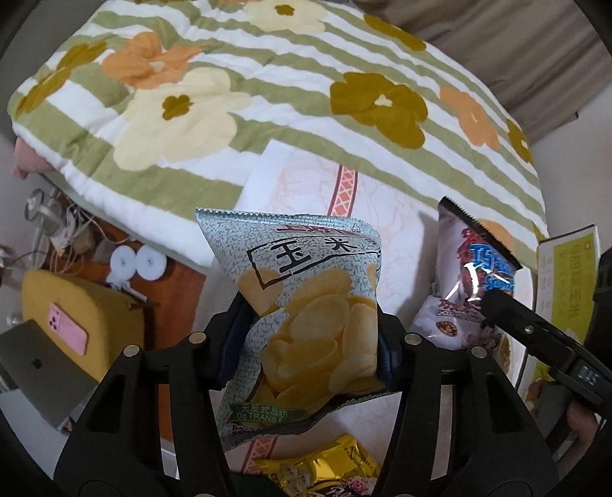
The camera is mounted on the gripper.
- Estimate the real-world distance between the grey-green corn chip bag near (x=306, y=317) and the striped quilt near (x=290, y=126). Report lengths in cm. Tell me briefly.
- My estimate is 36.8 centimetres.
- The grey-green corn chip bag near (x=306, y=317) — depth (cm)? Tell me briefly.
- 7.7 centimetres from the camera.
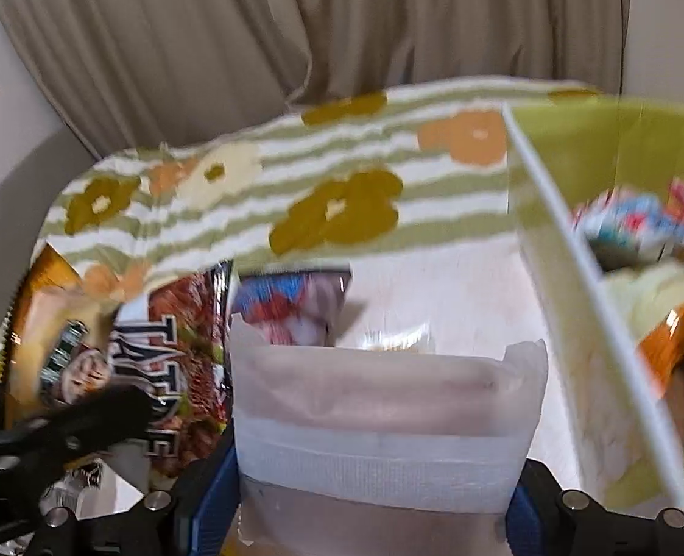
- Estimate the real-world distance between the red-blue pack near (x=289, y=301) and the frosted white snack pouch near (x=380, y=405). Report lengths in cm. Tell me briefly.
- My estimate is 21.4 centimetres.
- The frosted white snack pouch near (x=380, y=405) — depth (cm)? Tell me briefly.
- 8.2 centimetres from the camera.
